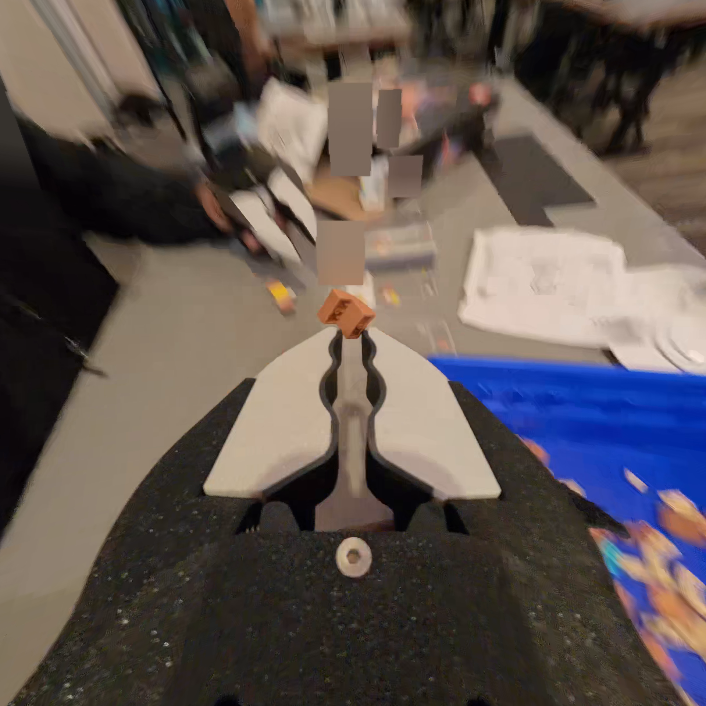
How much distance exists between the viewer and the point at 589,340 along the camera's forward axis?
11.80 inches

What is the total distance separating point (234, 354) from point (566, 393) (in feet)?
1.027

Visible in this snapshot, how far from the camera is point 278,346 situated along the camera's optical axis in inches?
13.37

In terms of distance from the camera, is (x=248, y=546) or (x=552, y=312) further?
(x=552, y=312)

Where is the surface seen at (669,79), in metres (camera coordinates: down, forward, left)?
(-2.465, 2.674, -2.860)

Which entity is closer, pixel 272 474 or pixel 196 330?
pixel 272 474

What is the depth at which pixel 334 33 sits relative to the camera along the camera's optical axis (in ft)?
4.634

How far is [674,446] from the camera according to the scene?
237 millimetres

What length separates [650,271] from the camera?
0.357 m

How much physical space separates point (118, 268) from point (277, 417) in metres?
0.498

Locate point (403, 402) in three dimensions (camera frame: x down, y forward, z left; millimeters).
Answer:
(14, 86, -15)

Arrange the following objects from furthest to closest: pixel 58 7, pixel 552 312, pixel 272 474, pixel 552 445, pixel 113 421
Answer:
pixel 58 7 > pixel 552 312 > pixel 113 421 > pixel 552 445 > pixel 272 474

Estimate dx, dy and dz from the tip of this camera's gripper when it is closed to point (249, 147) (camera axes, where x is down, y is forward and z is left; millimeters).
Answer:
(-224, 193, 118)

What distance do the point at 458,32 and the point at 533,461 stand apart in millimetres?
5169

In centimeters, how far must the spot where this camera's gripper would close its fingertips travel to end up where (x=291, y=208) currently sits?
25.2

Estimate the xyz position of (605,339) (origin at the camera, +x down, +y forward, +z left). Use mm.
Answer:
(-13, 291, -248)

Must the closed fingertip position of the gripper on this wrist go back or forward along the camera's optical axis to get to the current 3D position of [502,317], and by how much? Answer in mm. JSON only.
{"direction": "forward", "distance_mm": 192}

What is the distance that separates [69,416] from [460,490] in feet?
1.319

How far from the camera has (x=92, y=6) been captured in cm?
243.5

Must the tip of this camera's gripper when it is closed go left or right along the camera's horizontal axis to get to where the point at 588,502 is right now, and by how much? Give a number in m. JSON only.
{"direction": "right", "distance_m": 0.179}

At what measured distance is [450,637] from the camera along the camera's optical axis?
0.042 meters

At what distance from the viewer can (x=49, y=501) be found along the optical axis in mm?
263

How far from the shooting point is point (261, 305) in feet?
1.239

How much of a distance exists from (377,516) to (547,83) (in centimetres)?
354.8

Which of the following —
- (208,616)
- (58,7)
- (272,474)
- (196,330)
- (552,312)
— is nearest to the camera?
(208,616)

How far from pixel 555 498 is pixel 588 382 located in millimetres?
170
